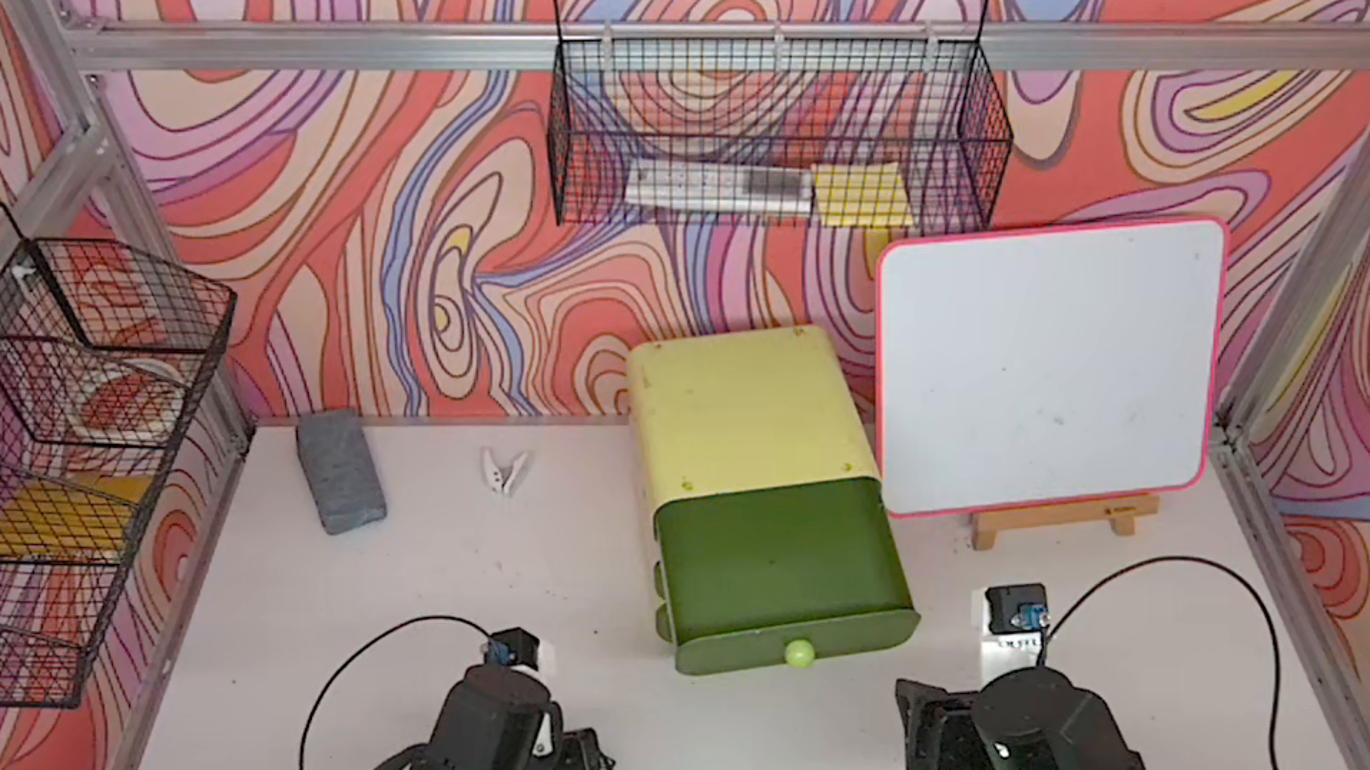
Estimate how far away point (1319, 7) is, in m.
0.901
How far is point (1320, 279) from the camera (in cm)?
107.9
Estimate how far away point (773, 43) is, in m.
0.885
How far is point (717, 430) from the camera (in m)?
0.921
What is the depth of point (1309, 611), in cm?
111.2
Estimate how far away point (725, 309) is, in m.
1.153
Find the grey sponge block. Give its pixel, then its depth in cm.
(338, 454), 116.1 cm
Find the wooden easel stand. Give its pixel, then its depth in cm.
(1123, 514), 109.0 cm
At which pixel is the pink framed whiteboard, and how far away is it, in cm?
(1017, 365), 102.2 cm
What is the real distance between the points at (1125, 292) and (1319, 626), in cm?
41.6
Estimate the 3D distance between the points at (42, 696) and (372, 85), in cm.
59.5
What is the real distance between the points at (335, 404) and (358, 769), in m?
0.698
